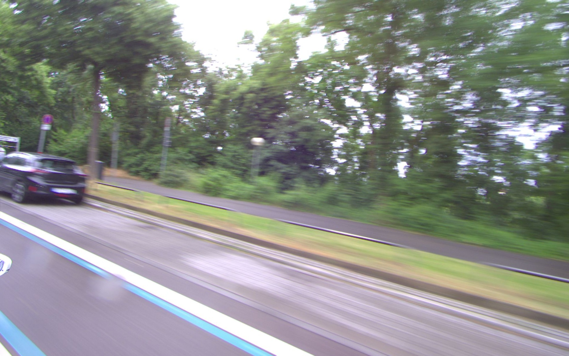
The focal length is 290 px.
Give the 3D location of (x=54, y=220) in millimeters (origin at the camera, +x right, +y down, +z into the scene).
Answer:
(-5437, 785, 6860)

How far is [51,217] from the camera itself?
23.6 feet

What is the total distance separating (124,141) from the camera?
24.6 m

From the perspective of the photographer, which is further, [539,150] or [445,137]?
[539,150]

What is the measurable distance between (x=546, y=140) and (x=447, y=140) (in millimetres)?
9651

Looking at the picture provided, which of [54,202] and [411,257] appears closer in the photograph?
[411,257]

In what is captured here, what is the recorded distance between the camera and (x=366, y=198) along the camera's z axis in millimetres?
20056

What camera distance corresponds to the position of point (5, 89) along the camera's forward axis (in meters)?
19.3

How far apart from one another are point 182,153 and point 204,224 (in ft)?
54.8

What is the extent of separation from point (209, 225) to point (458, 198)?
1762cm

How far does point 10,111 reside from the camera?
92.6 feet

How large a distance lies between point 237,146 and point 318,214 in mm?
12065

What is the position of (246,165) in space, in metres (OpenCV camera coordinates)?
(-2.91, -1.47, 21.88)

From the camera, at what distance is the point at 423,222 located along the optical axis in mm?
10207

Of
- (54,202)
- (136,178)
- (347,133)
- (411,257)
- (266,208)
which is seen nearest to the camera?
(411,257)

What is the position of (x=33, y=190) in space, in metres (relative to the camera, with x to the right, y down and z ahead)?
(-7.04, 0.11, 8.17)

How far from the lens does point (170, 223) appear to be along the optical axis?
7.99 m

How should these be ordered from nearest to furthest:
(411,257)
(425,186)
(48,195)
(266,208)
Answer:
(411,257) < (48,195) < (266,208) < (425,186)

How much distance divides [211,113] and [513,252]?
2181cm

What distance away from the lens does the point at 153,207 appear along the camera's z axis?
9067 millimetres

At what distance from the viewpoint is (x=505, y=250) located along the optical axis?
879 centimetres

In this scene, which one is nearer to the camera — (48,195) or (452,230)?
(48,195)

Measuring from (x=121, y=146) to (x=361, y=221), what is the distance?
19.7m
